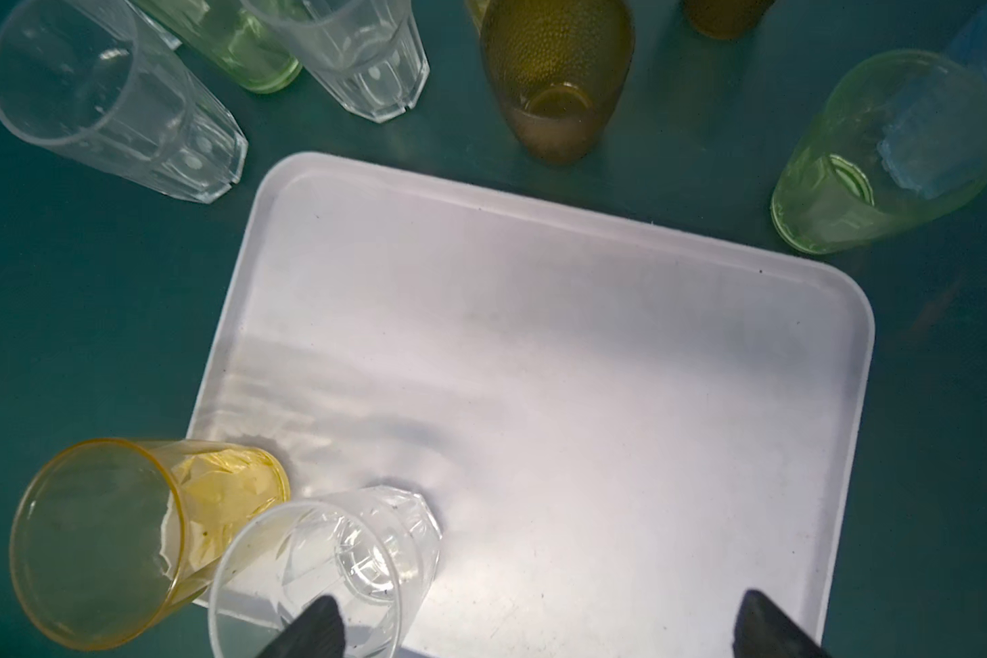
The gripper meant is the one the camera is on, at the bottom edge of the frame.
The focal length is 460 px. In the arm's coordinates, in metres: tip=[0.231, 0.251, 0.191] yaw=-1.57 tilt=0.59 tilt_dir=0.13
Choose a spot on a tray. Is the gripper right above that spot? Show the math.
Tray: at (602, 379)
Going straight down, the gripper lands at: (555, 499)
Offset right in the picture ≈ 0.029 m
Offset up in the picture ≈ 0.067 m
Picture right, in the arm's axes = (cos(yaw), sin(yaw)) = (cos(-1.57), sin(-1.57)) = (0.001, -1.000)
Picture up, in the arm's axes = (-sin(yaw), cos(yaw)) = (1.000, 0.001)
Move = offset right × picture right + offset up × picture up = 0.029 × (0.001, -1.000) + 0.067 × (1.000, 0.001) = (0.067, -0.029) m
New position = tip + move = (0.231, 0.251) + (0.067, -0.029) = (0.298, 0.222) m
Distance to move = √(0.067² + (-0.029)²) = 0.073 m
Lined up (within 0.02 m)? 0.073 ≥ 0.02, so no
